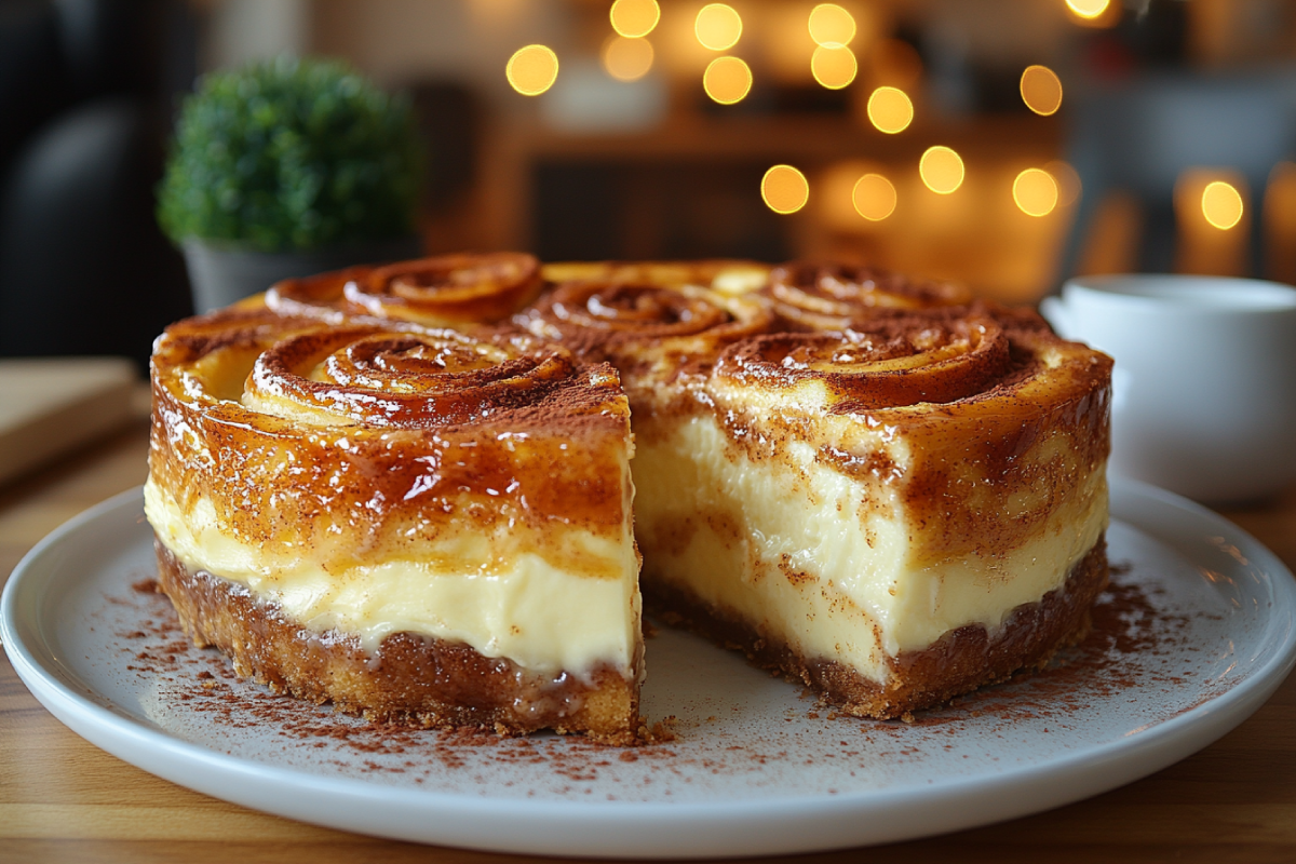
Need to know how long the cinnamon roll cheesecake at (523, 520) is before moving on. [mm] 195 millimeters
